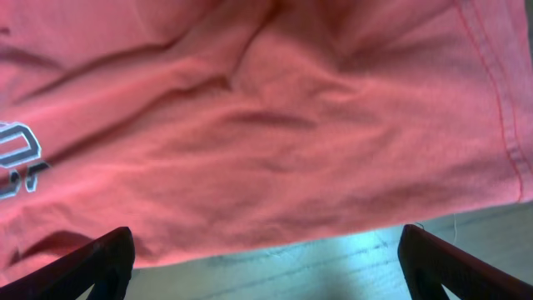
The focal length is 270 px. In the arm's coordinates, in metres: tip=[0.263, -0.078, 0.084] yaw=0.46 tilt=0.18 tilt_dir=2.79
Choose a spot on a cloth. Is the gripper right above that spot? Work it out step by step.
Cloth: at (231, 125)
Going straight down, the gripper lands at: (282, 158)
Offset right in the picture ~ -0.036 m
Offset up in the picture ~ 0.022 m
Picture right, in the arm's axes = (cos(yaw), sin(yaw)) = (cos(0.46), sin(0.46)) = (0.896, 0.444)
Picture up, in the arm's axes = (-sin(yaw), cos(yaw)) = (-0.444, 0.896)
Move = offset right * picture right + offset up * picture up = -0.036 * (0.896, 0.444) + 0.022 * (-0.444, 0.896) = (-0.042, 0.004) m
Goal = tip + move = (0.263, -0.078) + (-0.042, 0.004) = (0.221, -0.074) m
Distance to move = sqrt((-0.042)**2 + 0.004**2) = 0.042 m
Lined up (within 0.02 m)? 0.042 >= 0.02, so no
